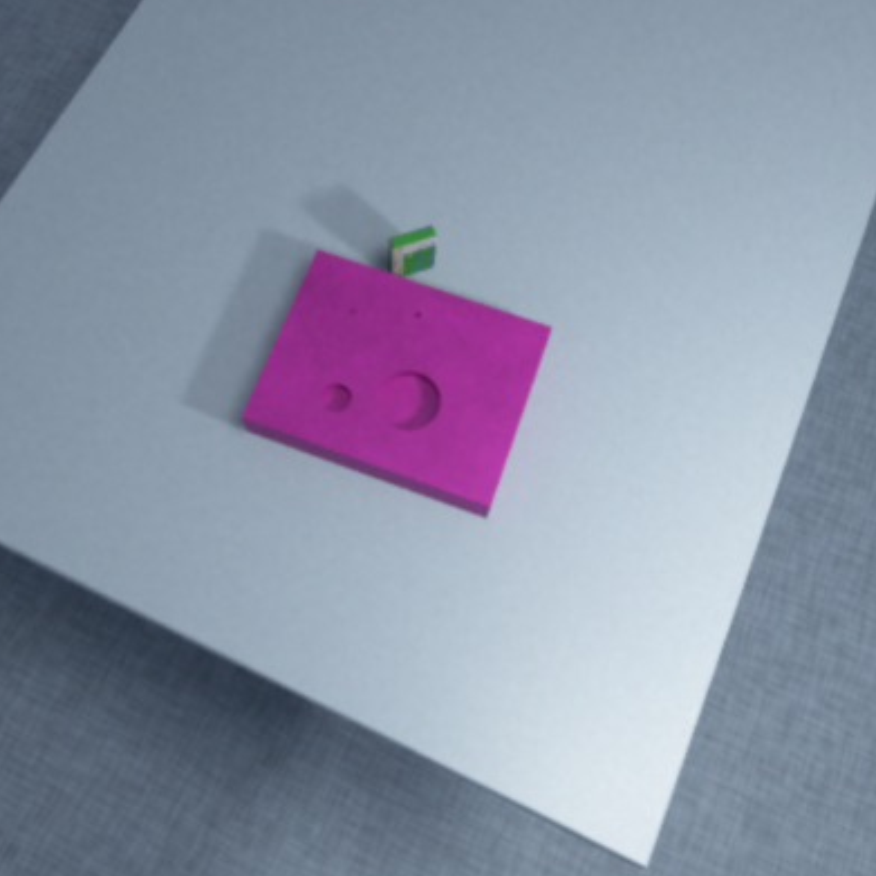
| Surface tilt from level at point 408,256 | 89 degrees |
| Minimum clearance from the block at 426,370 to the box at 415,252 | 1.1 centimeters |
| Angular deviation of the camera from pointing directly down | 20 degrees |
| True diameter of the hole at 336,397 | 2.6 centimeters |
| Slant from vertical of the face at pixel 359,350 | 90 degrees |
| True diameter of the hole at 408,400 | 5.4 centimeters |
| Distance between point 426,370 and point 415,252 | 11.2 centimeters |
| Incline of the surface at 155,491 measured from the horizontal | 0 degrees |
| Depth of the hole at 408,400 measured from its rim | 1.3 centimeters |
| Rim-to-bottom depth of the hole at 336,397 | 1.0 centimeters |
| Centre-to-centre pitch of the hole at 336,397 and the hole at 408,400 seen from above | 6.1 centimeters |
